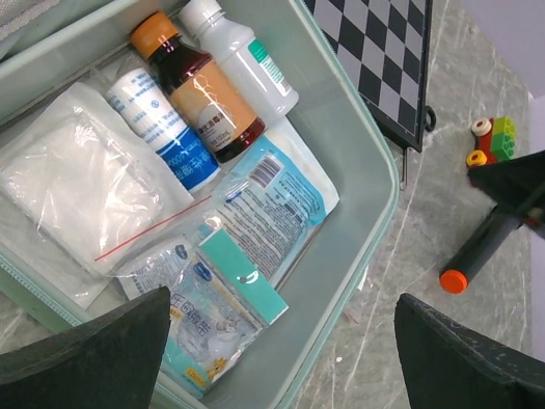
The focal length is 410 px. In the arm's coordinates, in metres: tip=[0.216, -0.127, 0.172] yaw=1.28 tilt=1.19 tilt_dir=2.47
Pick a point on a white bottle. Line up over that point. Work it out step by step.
White bottle: at (240, 54)
Going straight down, the gripper lands at: (132, 304)
Offset right in the image ≈ 0.051 m
Offset up in the image ≈ 0.179 m
Image right, in the arm's axes = (cos(yaw), sin(yaw)) = (cos(1.28), sin(1.28)) = (0.287, 0.958)
Image up, in the arm's axes = (-sin(yaw), cos(yaw)) = (-0.958, 0.287)
Move = offset right · image right + offset up · image up = 0.051 · (0.287, 0.958) + 0.179 · (-0.958, 0.287) = (-0.157, 0.100) m
Target = tip + move = (0.216, -0.127) + (-0.157, 0.100) = (0.059, -0.027) m
Distance to move = √((-0.157)² + 0.100²) = 0.186 m
Already lined up (within 0.02 m)? 0.186 ≥ 0.02, so no
